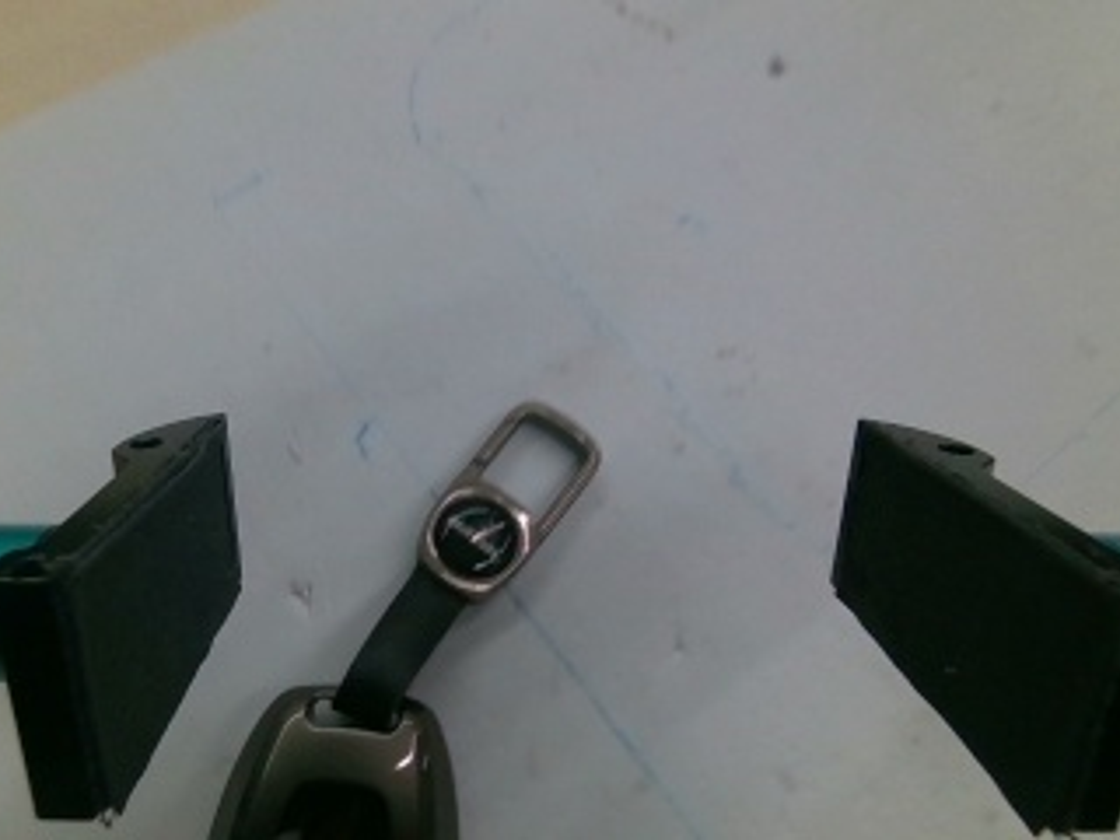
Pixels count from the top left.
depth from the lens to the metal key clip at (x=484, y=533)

5.7 inches.

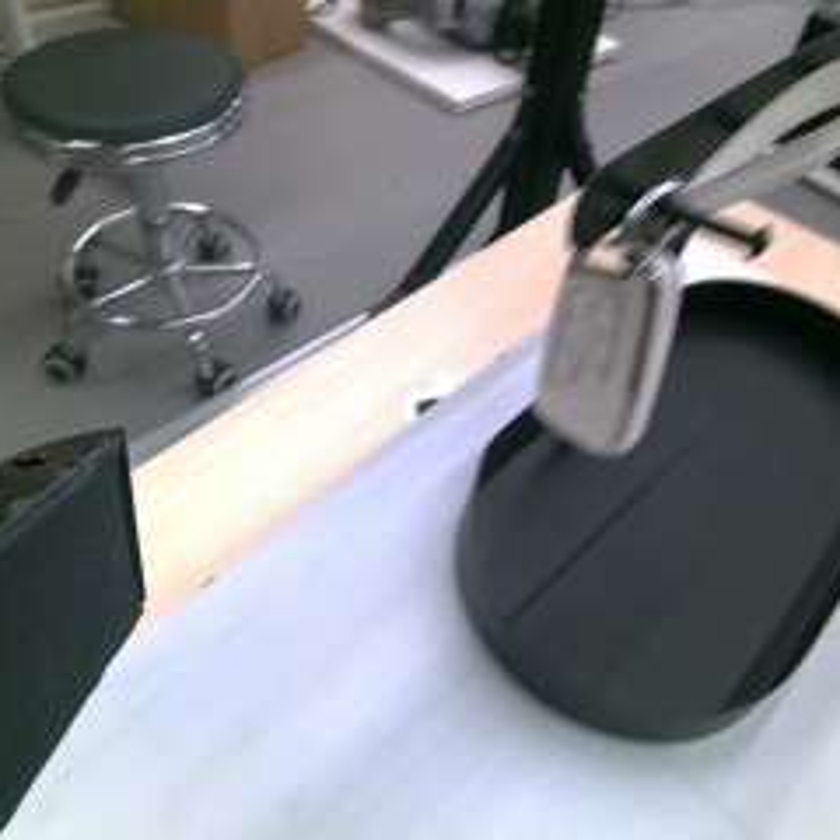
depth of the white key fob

8.9 inches.

